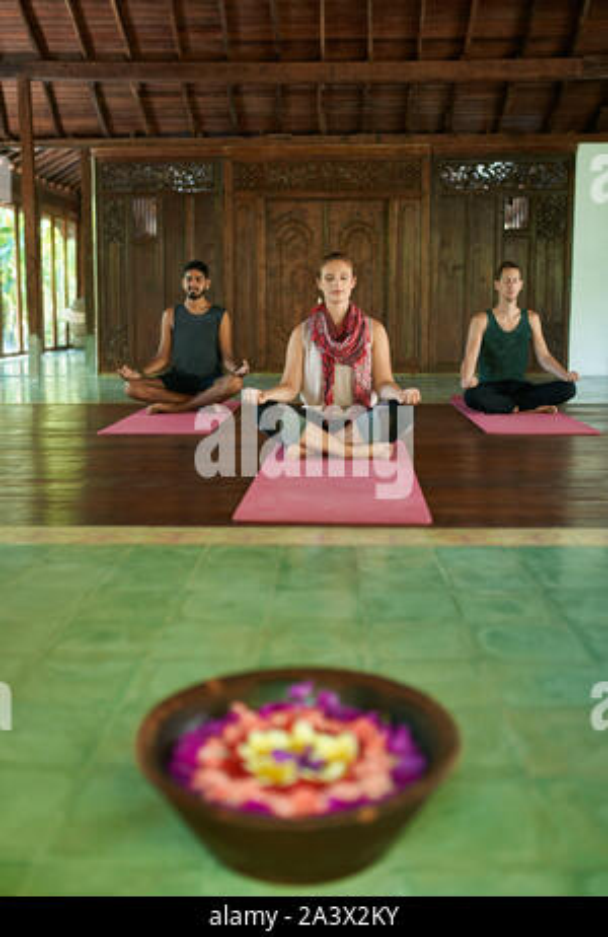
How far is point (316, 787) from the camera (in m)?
1.17
